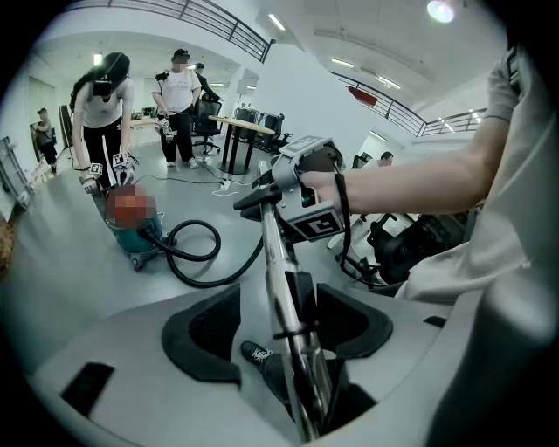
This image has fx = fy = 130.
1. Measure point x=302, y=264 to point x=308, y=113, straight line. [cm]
roughly 424 centimeters
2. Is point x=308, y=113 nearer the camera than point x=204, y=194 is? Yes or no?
no
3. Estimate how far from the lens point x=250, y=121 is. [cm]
roughly 353 centimeters
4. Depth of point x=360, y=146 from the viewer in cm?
roughly 321 centimeters
